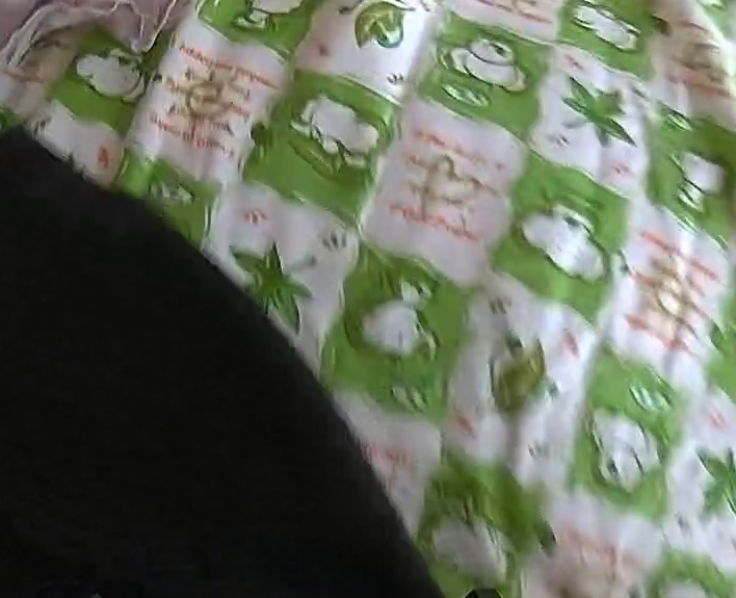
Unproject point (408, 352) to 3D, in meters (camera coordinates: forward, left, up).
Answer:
(0.194, -0.012, -0.016)

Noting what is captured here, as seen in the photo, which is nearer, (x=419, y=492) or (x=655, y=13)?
(x=419, y=492)

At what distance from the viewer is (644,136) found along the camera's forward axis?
0.21m

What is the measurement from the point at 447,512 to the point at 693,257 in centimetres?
12.3

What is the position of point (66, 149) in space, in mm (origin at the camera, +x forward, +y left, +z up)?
(198, 99, 55)

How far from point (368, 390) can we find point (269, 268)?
48mm

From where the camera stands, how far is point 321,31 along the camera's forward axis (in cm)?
21.1

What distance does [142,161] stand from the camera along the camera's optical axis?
0.650 ft

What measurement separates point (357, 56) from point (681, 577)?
0.20 m

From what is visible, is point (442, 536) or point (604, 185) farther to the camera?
point (604, 185)

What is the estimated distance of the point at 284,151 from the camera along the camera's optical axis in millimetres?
202

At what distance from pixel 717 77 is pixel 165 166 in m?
0.20

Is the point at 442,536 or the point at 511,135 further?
the point at 511,135

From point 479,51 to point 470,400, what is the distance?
0.12 metres

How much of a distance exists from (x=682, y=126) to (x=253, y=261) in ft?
0.53

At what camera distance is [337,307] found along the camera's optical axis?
0.20 metres

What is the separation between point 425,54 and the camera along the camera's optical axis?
21.3 centimetres

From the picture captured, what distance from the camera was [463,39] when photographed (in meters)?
0.22

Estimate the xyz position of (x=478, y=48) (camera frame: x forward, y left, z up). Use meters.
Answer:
(0.215, -0.041, 0.090)

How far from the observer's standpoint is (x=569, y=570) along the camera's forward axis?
0.18m

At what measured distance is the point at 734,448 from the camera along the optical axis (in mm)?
192
